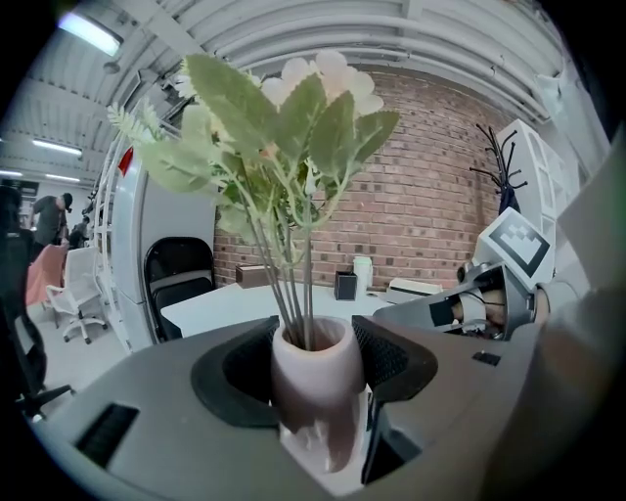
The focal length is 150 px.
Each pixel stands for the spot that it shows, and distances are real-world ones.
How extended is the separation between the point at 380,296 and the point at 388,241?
0.310 metres

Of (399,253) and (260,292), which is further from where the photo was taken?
(399,253)

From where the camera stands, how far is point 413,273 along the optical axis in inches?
30.32

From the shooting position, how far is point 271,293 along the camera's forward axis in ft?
2.298

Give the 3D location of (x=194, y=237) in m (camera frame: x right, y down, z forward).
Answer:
(-0.725, -0.067, 0.750)

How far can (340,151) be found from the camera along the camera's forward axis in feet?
0.219

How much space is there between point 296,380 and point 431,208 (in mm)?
1023

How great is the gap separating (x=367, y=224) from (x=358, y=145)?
0.798 meters

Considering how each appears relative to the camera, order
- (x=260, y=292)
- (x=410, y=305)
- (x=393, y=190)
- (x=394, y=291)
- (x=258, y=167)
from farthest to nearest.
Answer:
1. (x=393, y=190)
2. (x=260, y=292)
3. (x=394, y=291)
4. (x=410, y=305)
5. (x=258, y=167)

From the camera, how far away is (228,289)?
0.676 m

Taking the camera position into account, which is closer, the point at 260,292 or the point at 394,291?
the point at 394,291

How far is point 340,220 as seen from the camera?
0.835m

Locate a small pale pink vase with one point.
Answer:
(315,392)

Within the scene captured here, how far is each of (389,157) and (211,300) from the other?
120.5 centimetres

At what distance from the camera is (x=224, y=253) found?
994 mm

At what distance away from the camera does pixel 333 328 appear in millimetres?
84

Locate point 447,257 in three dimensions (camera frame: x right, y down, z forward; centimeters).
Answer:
(81.5, 5.8, 72.3)

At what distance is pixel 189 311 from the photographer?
417 mm
